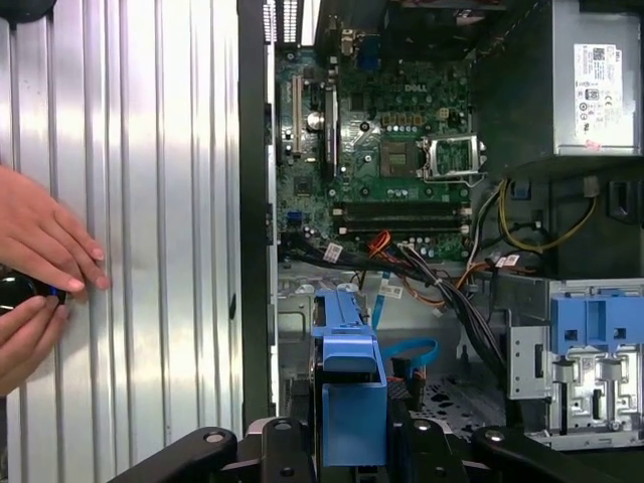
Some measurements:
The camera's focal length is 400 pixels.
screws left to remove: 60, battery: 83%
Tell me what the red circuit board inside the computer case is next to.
The circuit board is green, not red, and it's next to the power supply.
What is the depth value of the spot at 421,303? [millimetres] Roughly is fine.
around 484 mm
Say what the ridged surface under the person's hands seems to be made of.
Silvery metal
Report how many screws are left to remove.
60 screws
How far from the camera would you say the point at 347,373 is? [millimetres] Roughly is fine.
around 132 mm
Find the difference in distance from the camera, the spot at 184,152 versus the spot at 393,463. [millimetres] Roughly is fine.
around 346 mm
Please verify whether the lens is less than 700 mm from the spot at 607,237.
yes
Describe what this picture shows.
A blue and black gripper reaches over an open desktop computer with its circuit board, power supply and cables exposed, while a person's hands rest on a ridged metallic surface to the left.
